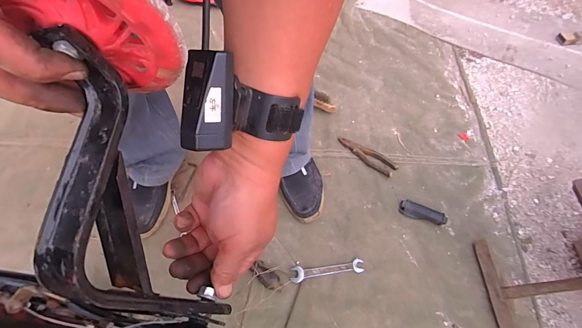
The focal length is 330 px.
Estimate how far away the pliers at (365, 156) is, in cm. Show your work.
Edges: (338, 136), (397, 169)
Real size across the view ≈ 17.0 cm
Size in pixels = sqrt((397 - 338)^2 + (169 - 136)^2) = 68 px
Depth = focal length * real size / size in pixels = 330 * 17.0 / 68 = 82.5 cm
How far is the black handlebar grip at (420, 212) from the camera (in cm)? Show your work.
Edges: (399, 204), (446, 223)
Real size across the view ≈ 11.5 cm
Size in pixels = sqrt((446 - 399)^2 + (223 - 204)^2) = 51 px
Depth = focal length * real size / size in pixels = 330 * 11.5 / 51 = 74.4 cm
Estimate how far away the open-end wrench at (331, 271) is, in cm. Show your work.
Edges: (289, 278), (364, 270)
Real size across the view ≈ 16.0 cm
Size in pixels = sqrt((364 - 289)^2 + (278 - 270)^2) = 75 px
Depth = focal length * real size / size in pixels = 330 * 16.0 / 75 = 70.4 cm
